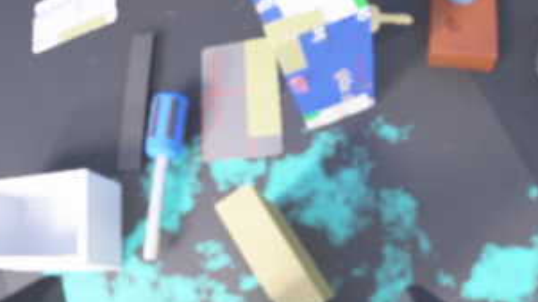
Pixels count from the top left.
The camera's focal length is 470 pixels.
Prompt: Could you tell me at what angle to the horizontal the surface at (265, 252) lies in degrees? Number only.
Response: 0

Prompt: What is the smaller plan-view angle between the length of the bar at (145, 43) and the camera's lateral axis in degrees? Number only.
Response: 90

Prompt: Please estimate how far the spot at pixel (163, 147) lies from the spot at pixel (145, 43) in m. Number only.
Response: 0.094

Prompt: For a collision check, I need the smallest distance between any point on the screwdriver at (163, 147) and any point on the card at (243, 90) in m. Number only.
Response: 0.010

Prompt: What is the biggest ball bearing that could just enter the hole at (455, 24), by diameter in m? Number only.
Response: 0.012

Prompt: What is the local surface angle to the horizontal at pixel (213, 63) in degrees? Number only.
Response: 0

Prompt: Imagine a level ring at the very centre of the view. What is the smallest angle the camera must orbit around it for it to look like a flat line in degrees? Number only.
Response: 70

